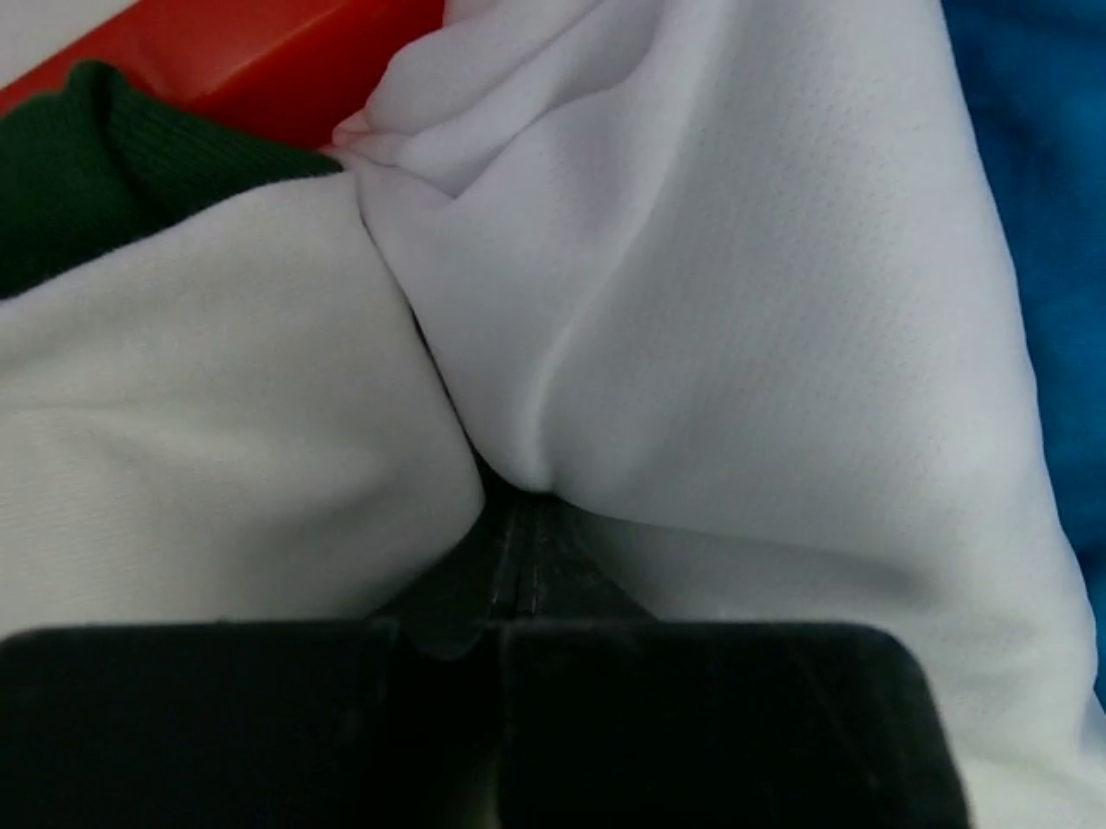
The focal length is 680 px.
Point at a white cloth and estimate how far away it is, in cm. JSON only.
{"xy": [688, 237], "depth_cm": 8.4}
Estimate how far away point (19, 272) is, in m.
0.086
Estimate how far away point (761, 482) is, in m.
0.096
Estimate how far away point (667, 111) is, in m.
0.078
